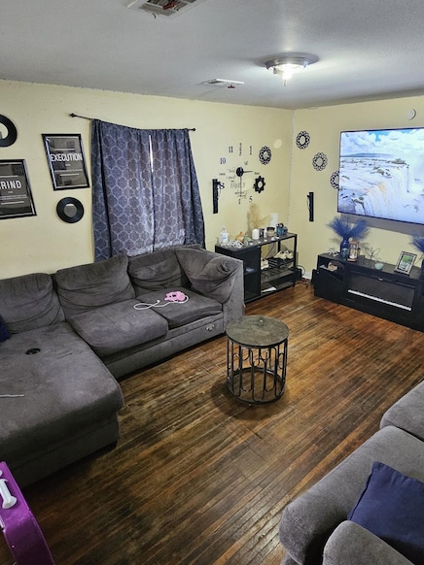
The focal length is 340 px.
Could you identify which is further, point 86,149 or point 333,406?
point 86,149

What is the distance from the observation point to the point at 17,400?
212cm

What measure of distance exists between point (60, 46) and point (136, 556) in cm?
269

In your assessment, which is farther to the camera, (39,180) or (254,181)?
(254,181)

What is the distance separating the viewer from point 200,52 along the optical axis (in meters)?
2.03

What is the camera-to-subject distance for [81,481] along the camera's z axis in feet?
6.96

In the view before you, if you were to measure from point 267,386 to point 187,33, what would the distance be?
249cm

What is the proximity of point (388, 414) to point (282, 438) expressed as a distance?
30.0 inches

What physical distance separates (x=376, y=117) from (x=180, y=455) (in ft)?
13.5

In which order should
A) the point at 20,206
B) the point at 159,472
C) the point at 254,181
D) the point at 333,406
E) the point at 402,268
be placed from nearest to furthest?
the point at 159,472
the point at 333,406
the point at 20,206
the point at 402,268
the point at 254,181

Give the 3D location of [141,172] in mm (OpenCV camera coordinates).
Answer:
(-734, -1174, 3712)

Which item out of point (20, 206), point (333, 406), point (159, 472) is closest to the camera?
point (159, 472)

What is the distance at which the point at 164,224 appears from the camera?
401 cm

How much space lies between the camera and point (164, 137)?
3.79 metres

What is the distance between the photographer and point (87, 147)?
11.2 feet

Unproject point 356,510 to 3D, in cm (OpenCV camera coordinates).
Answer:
(56, 88, 129)

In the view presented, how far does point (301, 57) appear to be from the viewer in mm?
2069

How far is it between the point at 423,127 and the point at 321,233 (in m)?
1.87

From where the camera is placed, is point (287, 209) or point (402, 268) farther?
point (287, 209)

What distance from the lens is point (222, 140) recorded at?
14.1ft

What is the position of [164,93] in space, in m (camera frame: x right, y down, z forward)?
(-0.47, -1.93, 3.55)

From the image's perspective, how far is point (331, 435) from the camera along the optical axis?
2331mm

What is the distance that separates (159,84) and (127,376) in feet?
8.47
